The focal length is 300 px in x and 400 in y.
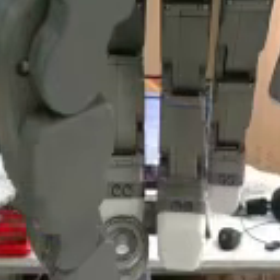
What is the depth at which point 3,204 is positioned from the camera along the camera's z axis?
1.277 metres

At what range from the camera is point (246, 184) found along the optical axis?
3.795 ft

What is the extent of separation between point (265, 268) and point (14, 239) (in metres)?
0.669

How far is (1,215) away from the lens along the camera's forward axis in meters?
0.957

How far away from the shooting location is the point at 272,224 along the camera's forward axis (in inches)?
40.83

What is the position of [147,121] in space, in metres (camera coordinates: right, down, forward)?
(0.031, -0.051, 1.145)

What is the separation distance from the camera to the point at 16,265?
0.731 meters

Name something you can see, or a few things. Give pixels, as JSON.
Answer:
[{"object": "bearing", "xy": [125, 248]}]

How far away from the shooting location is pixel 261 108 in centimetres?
272.7

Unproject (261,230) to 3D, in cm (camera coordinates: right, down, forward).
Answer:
(41.1, 23.1, 96.5)

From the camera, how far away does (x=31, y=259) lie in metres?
0.743

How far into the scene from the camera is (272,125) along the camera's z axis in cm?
272.5
